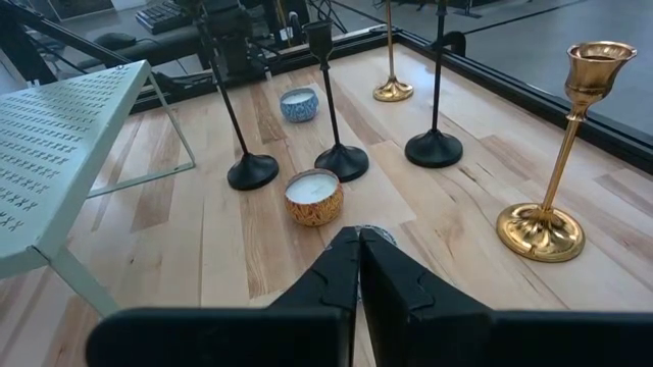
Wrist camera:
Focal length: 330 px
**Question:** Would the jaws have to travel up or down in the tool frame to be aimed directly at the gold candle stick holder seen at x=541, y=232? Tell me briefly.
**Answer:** It's down in the gripper's frame.

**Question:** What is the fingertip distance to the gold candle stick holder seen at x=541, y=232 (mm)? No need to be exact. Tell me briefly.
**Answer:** approx 234 millimeters

